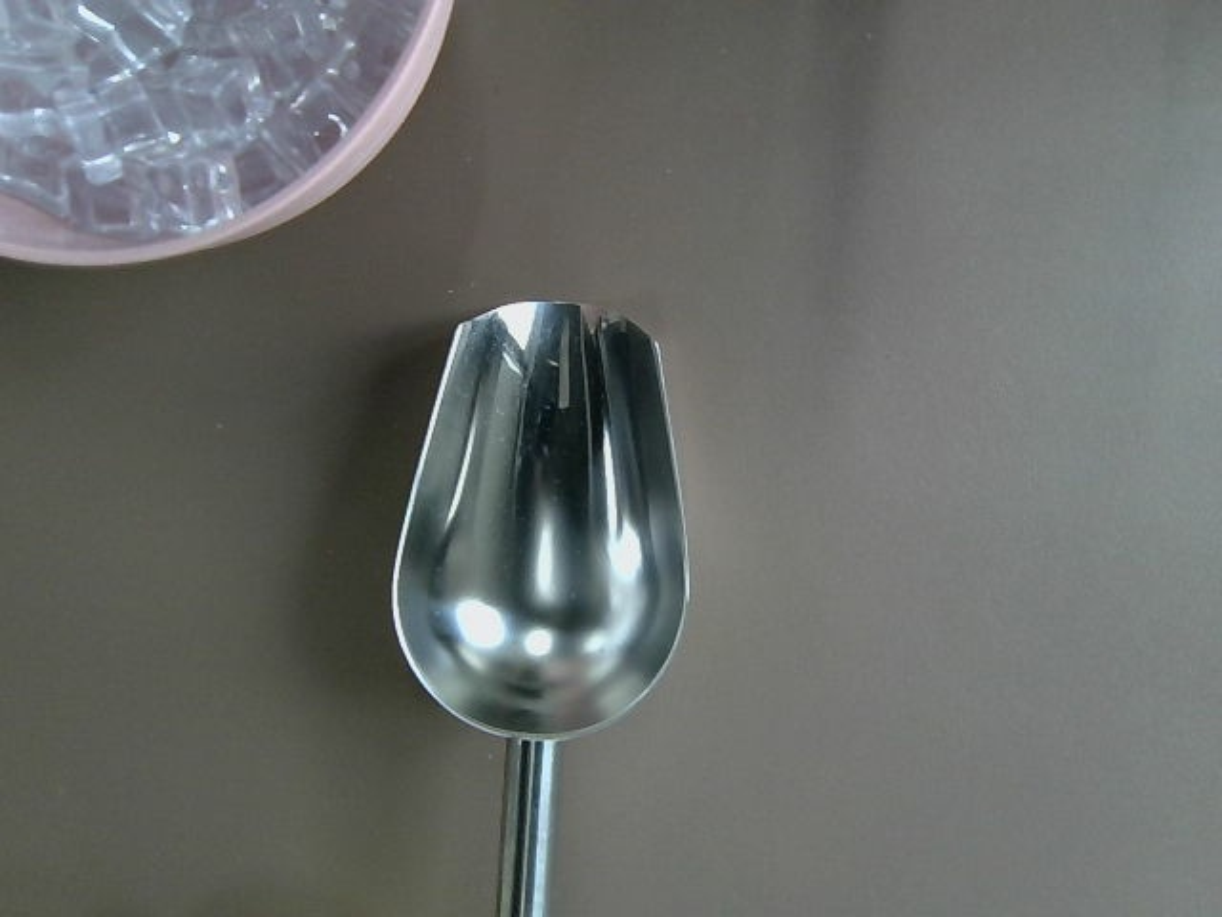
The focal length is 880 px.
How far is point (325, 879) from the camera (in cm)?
34.6
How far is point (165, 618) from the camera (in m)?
0.336
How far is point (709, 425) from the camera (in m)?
0.325
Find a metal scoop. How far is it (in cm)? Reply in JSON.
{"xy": [541, 572], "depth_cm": 31.0}
